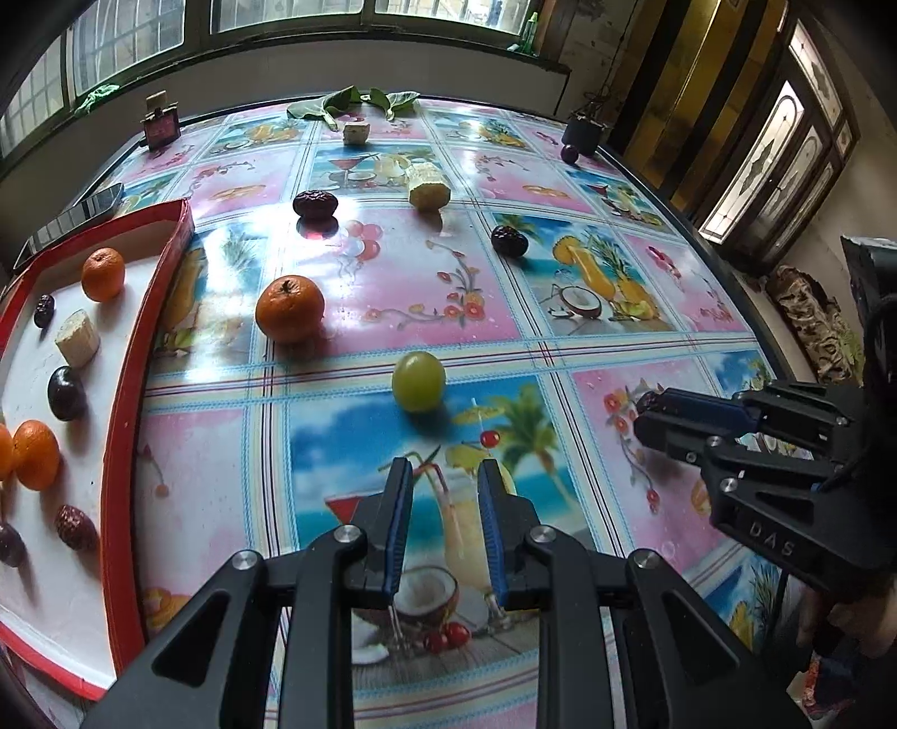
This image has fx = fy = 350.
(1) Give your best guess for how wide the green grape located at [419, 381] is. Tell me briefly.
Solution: Around 2.3 cm, I'd say.
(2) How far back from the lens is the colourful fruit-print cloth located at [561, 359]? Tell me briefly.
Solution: About 18.5 cm.
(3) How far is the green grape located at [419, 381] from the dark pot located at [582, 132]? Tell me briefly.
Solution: Around 49.6 cm, point to point.
